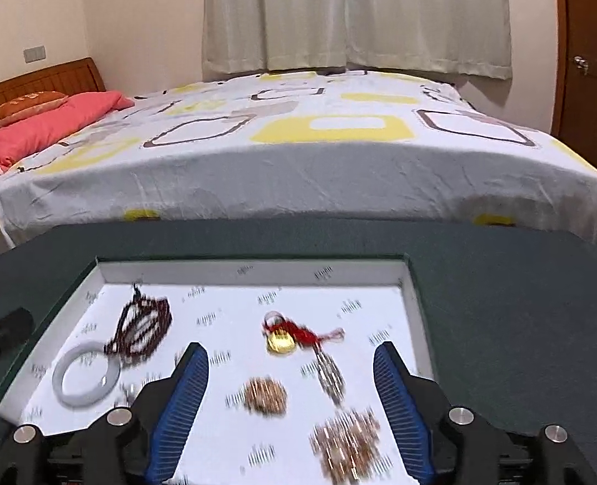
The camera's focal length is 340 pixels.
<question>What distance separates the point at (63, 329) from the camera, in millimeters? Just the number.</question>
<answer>269</answer>
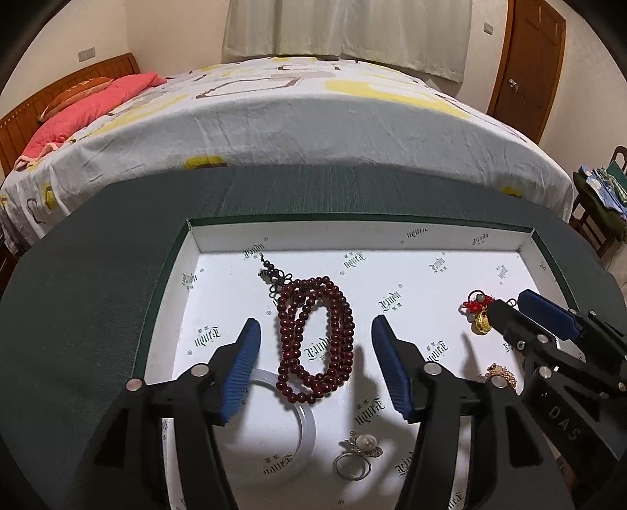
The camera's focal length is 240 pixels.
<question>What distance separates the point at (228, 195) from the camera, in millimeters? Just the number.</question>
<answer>260</answer>
